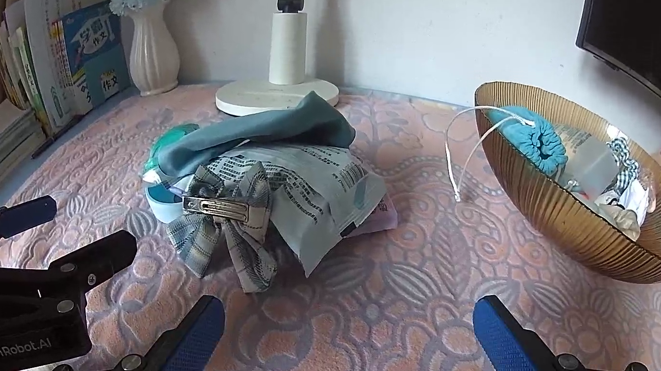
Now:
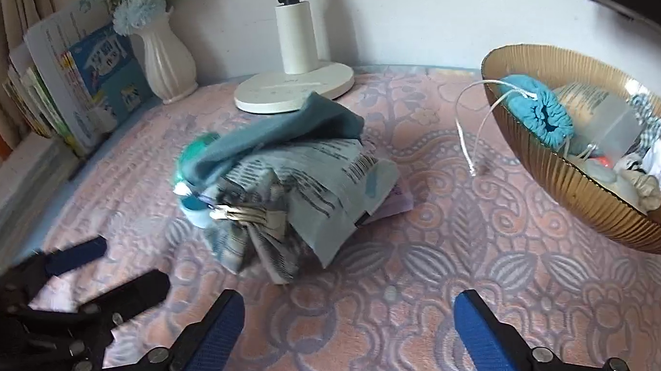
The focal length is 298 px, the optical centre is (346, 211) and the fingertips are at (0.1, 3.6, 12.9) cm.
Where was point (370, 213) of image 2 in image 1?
[357, 225]
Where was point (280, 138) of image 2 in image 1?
[269, 135]
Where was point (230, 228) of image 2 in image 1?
[201, 224]
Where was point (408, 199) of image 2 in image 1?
[392, 217]
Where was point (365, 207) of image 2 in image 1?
[352, 217]
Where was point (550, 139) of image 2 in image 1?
[544, 165]
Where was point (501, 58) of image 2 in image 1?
[491, 91]
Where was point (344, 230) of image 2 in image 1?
[330, 238]
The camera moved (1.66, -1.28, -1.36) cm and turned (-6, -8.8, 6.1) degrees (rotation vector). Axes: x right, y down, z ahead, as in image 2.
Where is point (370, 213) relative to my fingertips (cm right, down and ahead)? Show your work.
Same point in image 1: (357, 225)
Lens distortion: small
Corrected for the turn = (357, 225) rotated by (6, 8.8, -6.1) degrees = (403, 190)
Parallax in x = 403 - 370 = 33 px
Pixels from centre = 403 - 346 = 57 px
Depth = (focal length × move right - pixels from centre × move ahead) / parallax = (298 × 1.66 - 57 × (-1.36)) / 33 = (494.68 - (-77.52)) / 33 = 572.2 / 33 = 17.3 cm
Right of the camera = (x - centre x) × depth / focal length = (370 - 346) × 17.3 / 298 = 1.4 cm
Down from the camera = (y - centre y) × depth / focal length = (213 - 211) × 17.3 / 298 = 0.1 cm
From the fingertips = (right, down, depth) - fingertips = (1.4, 0.1, 17.3) - (0.1, 3.6, 12.9) = (1.3, -3.5, 4.4) cm
Between the fingers? no
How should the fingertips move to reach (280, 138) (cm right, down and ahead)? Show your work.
Same point in image 1: (269, 135)
Lens distortion: small
Corrected for the turn = (269, 135) rotated by (6, 8.8, -6.1) degrees = (305, 110)
Parallax in y = 110 - 138 = -28 px
Pixels from centre = 110 - 211 = -101 px
Depth = (focal length × move down - pixels from centre × move ahead) / parallax = (298 × (-1.28) - (-101) × (-1.36)) / (-28) = (-381.44 - 137.36) / (-28) = -518.8 / (-28) = 18.5 cm
Right of the camera ≈ -4.2 cm
Down from the camera ≈ -4.7 cm
From the fingertips = (right, down, depth) - fingertips = (-4.2, -4.7, 18.5) - (0.1, 3.6, 12.9) = (-4.3, -8.3, 5.6) cm
Between the fingers? no
